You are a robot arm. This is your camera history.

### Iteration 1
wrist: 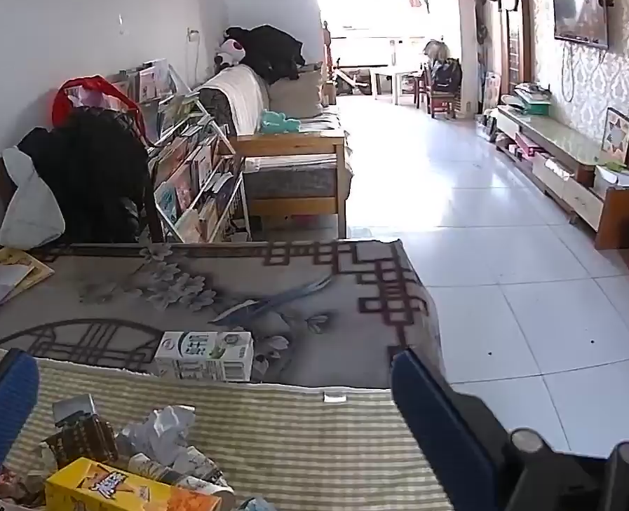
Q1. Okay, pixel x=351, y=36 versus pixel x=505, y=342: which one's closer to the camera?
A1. Pixel x=505, y=342 is nearer the lens.

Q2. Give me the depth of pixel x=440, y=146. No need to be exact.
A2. Looks like 377 cm.

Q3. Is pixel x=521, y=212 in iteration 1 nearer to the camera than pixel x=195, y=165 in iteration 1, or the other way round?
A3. Going with pixel x=195, y=165 in iteration 1.


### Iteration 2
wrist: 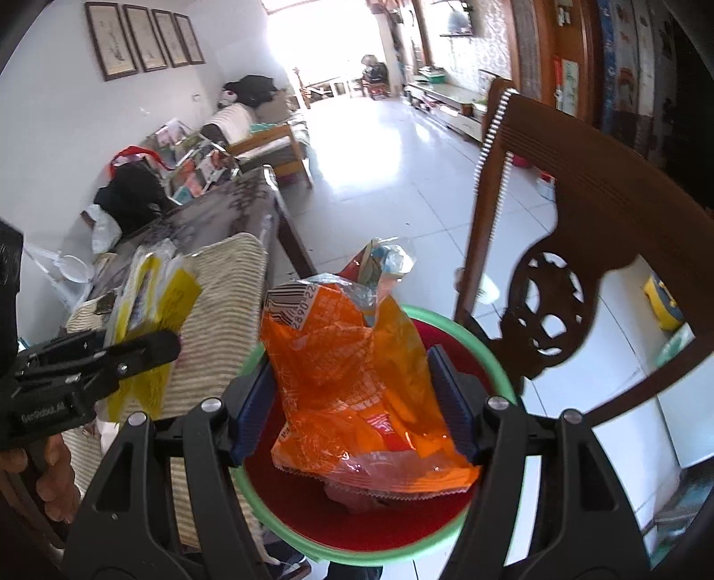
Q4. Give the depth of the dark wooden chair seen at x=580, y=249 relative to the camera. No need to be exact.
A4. The depth is 24 cm.

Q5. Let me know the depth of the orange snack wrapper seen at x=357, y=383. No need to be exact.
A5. Somewhere near 10 cm.

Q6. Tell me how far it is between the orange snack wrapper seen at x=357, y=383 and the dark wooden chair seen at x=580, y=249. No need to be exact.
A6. About 30 cm apart.


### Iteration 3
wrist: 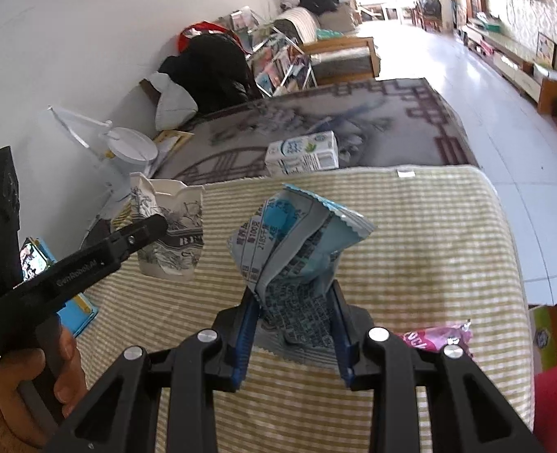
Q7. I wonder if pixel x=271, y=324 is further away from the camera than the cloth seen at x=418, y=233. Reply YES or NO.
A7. NO

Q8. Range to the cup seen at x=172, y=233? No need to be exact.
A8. Depth: 19 cm.

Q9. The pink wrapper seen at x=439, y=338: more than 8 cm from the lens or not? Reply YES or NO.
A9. YES

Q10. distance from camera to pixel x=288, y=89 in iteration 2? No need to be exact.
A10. Roughly 292 cm.


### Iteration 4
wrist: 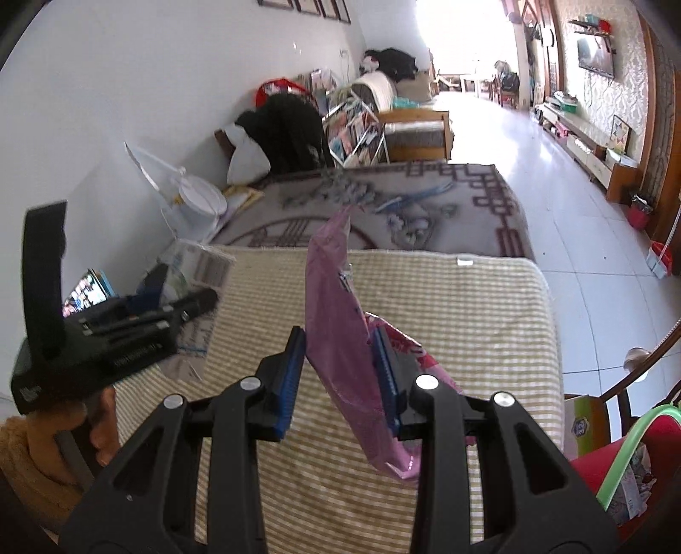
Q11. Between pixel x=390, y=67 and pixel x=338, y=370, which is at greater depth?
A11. Probably pixel x=390, y=67.

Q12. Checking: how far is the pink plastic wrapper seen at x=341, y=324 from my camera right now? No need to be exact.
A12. The depth is 12 cm.

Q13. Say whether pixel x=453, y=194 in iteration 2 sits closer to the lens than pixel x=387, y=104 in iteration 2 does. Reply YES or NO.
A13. YES

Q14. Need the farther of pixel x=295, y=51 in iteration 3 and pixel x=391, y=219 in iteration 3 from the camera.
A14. My answer is pixel x=295, y=51 in iteration 3.

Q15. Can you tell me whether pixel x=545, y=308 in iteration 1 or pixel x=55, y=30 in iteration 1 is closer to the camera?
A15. Closer: pixel x=55, y=30 in iteration 1

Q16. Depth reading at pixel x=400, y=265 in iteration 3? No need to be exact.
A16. Estimated at 25 cm.

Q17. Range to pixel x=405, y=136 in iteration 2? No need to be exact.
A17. The camera is 256 cm from pixel x=405, y=136 in iteration 2.

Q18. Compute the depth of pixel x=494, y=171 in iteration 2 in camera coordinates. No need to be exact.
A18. About 34 cm.

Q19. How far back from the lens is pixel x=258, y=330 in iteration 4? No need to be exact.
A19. Approximately 38 cm.

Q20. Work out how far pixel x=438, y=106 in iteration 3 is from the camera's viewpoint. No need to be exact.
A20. Close to 39 cm.

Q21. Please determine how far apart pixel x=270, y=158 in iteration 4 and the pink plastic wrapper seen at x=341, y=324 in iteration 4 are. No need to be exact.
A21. Approximately 84 cm.

